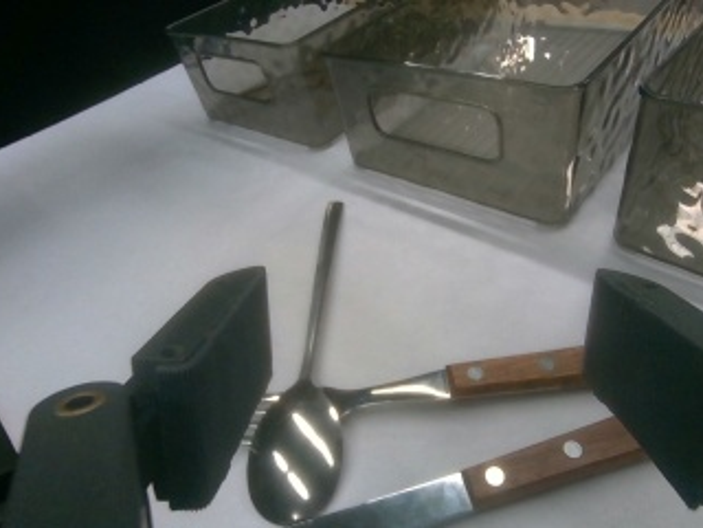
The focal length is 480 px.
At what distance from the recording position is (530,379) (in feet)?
0.561

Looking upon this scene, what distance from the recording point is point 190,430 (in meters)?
0.069

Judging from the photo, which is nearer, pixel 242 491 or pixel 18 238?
pixel 242 491

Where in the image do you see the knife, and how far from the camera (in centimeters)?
(491,476), 15.3 centimeters

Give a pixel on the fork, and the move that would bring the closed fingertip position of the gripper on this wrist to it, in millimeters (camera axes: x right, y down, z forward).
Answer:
[469,381], offset (27, 37, 63)

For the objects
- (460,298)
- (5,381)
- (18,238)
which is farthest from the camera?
(18,238)

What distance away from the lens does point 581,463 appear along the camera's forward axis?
0.484 ft

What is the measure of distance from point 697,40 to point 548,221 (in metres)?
0.099

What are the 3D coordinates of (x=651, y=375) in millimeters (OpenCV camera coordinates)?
(50, 19, 77)

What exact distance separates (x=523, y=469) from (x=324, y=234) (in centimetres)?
16.7

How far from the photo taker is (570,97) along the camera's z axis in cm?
18.9

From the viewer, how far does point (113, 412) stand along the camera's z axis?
6.3 cm

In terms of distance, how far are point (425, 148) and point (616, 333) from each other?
19.4 cm

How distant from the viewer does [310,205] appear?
30.2 cm

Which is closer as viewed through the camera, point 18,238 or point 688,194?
point 688,194

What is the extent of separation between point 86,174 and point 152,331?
21.3 centimetres

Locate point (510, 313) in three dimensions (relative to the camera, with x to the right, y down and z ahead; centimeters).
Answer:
(7.1, 2.2, 20.9)

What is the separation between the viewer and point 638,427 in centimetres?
8.1

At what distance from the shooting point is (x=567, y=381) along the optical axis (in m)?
0.170
